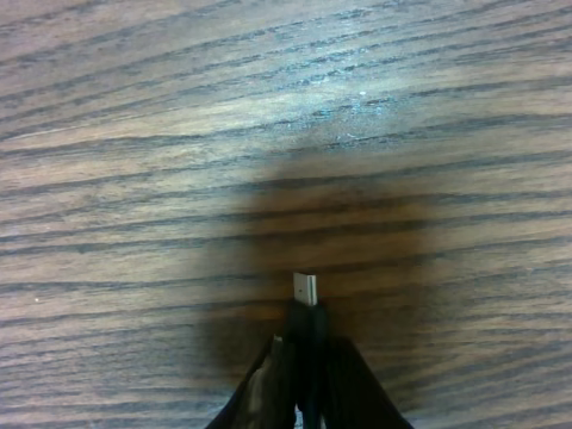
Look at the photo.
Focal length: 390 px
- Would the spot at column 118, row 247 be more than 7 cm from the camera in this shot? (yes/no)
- yes
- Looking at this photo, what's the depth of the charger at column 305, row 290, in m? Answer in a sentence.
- From where the picture was taken, the charger at column 305, row 290 is about 0.10 m away.
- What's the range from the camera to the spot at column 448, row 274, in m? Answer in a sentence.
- In this image, the depth of the spot at column 448, row 274 is roughly 0.09 m.
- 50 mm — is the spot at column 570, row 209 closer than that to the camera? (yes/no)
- no
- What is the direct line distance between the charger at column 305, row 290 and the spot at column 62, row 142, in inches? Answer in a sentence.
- In the real scene, the charger at column 305, row 290 and the spot at column 62, row 142 are separated by 3 in, point to point.
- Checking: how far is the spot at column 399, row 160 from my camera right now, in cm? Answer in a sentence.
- The spot at column 399, row 160 is at a depth of 9 cm.
